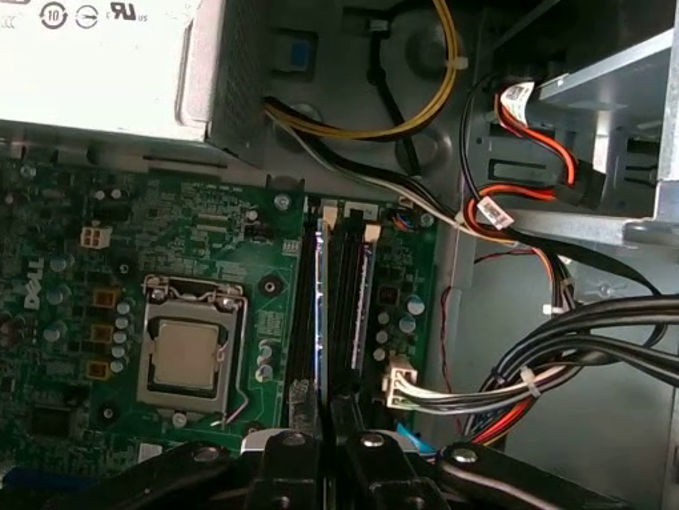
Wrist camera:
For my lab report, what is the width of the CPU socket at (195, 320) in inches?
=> 1.9 inches
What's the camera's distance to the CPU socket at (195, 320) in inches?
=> 10.4 inches
